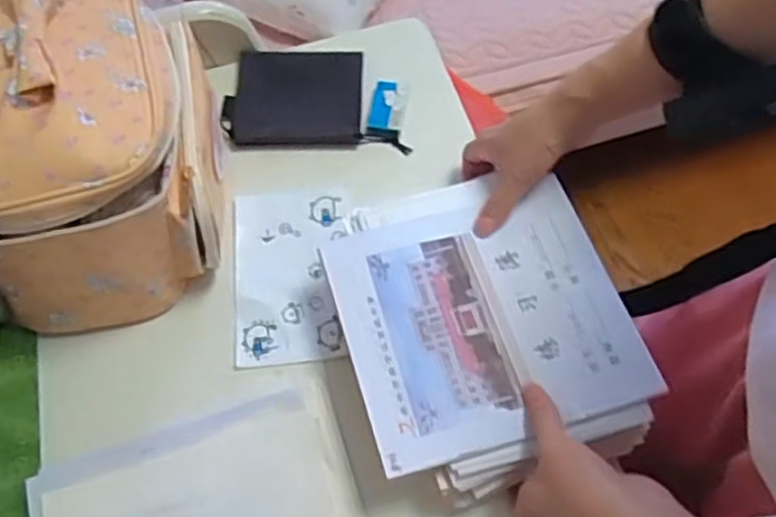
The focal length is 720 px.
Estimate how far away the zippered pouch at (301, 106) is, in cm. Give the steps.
Edge pixels: (224, 102), (362, 102)
Actual size ≈ 13.1 cm
Size in pixels = 362 - 224 = 138 px
Depth = focal length × actual size / size in pixels = 720 × 13.1 / 138 = 68.3 cm
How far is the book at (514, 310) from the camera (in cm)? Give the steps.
Edge pixels: (355, 376), (620, 294)
Actual size ≈ 19.4 cm
Size in pixels = √((620 - 355)² + (376 - 294)²) = 277 px
Depth = focal length × actual size / size in pixels = 720 × 19.4 / 277 = 50.4 cm
